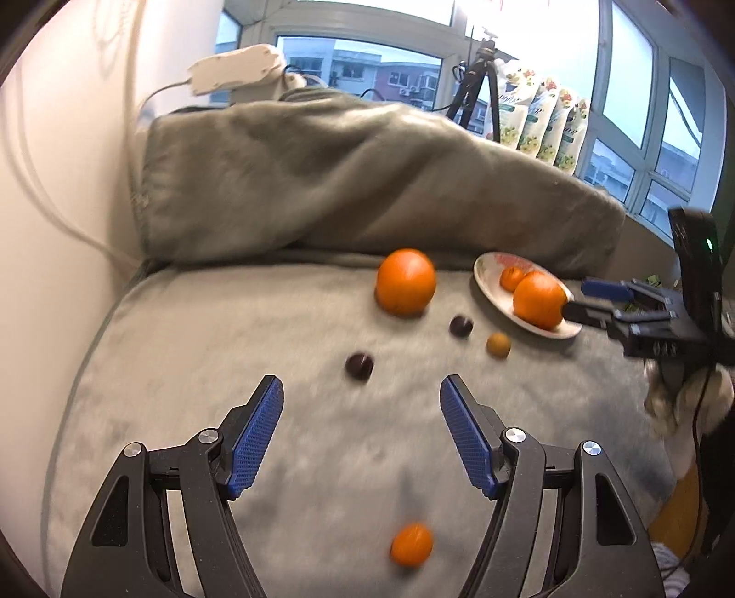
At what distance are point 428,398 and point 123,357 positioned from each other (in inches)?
11.25

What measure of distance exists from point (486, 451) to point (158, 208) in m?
0.347

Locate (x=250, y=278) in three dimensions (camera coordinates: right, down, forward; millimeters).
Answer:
(-130, -31, 311)

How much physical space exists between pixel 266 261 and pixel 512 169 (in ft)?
1.141

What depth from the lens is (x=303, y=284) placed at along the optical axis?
0.316 meters

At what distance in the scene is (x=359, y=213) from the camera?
0.323m

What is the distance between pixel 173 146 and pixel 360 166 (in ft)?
0.721

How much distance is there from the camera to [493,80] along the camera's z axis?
0.309 metres

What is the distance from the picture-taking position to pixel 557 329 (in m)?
0.300

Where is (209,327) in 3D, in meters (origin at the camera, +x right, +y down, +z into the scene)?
(-0.148, 0.021, 0.245)

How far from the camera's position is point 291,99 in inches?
9.21

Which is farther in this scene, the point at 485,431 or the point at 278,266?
the point at 278,266

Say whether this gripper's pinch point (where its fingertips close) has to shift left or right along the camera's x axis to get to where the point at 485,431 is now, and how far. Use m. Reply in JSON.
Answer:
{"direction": "right", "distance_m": 0.039}

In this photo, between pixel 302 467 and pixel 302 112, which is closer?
pixel 302 467

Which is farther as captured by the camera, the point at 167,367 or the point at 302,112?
the point at 302,112

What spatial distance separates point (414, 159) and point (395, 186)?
40 mm

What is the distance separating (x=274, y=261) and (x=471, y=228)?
10.43 inches

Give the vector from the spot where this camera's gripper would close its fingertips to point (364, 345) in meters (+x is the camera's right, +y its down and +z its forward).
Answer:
(0.003, 0.003, 0.131)

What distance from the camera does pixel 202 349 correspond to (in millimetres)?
223

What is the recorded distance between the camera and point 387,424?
20.0cm

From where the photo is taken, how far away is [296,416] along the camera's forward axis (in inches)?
7.62

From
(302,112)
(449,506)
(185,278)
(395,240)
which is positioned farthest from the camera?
(395,240)

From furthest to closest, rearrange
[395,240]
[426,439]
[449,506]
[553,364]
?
[395,240] > [553,364] > [426,439] > [449,506]

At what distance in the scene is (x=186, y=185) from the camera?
0.251m

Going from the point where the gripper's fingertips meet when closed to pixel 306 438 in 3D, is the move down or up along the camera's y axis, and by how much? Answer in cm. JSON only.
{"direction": "down", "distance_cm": 5.9}

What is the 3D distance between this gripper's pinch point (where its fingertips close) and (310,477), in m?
0.090

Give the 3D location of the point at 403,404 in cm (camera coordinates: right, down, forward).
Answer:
(3.3, 8.0, 21.7)
